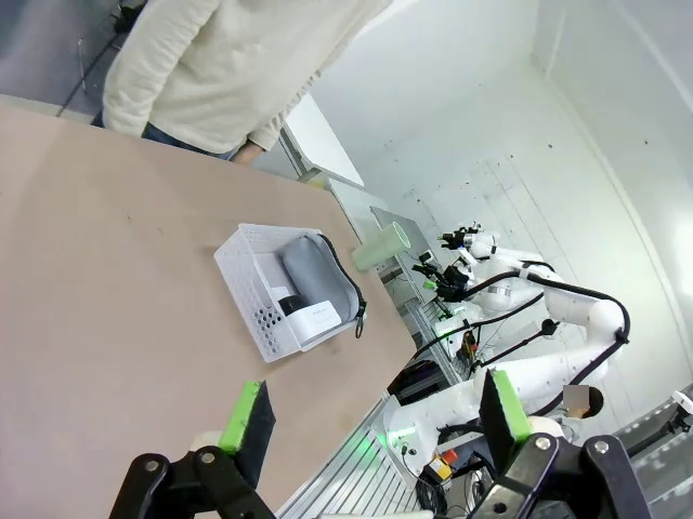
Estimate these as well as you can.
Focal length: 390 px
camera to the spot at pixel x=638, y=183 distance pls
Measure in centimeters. 267.0
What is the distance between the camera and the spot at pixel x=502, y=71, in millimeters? 3162
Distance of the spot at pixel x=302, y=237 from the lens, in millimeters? 753
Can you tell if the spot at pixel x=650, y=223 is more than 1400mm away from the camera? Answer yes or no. Yes.
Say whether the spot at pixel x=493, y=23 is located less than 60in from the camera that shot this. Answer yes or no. No.
